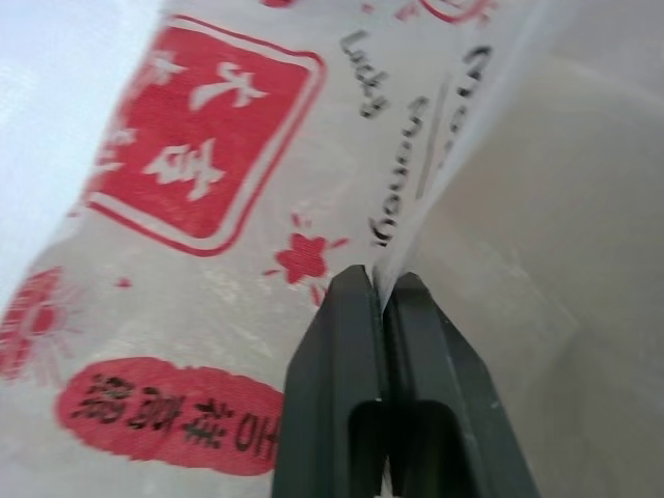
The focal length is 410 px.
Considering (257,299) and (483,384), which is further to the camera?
(257,299)

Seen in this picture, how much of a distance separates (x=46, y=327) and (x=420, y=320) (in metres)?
0.131

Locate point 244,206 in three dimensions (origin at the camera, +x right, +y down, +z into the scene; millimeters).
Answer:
(-29, -14, 137)

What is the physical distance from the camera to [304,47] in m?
0.144

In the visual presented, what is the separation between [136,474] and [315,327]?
8.7 cm

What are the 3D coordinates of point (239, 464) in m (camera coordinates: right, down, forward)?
(-0.026, 0.060, 0.113)

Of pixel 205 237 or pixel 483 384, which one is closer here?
pixel 483 384

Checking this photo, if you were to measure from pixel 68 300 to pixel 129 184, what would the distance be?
0.149ft

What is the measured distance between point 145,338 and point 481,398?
0.107 meters

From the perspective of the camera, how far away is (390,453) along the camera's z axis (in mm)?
65

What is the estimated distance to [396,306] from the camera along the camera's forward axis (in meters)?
0.073

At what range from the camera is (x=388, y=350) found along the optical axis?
0.068 meters

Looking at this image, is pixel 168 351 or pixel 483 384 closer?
pixel 483 384

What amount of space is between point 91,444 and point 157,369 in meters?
0.029

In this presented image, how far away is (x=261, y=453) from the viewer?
11.3cm

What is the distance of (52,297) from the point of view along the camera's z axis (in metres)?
0.141

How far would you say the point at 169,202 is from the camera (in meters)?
0.142

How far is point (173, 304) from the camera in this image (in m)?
0.133

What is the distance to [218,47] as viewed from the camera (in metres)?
0.153

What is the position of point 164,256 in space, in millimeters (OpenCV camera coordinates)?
(-56, 3, 138)

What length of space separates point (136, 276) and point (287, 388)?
0.314 feet
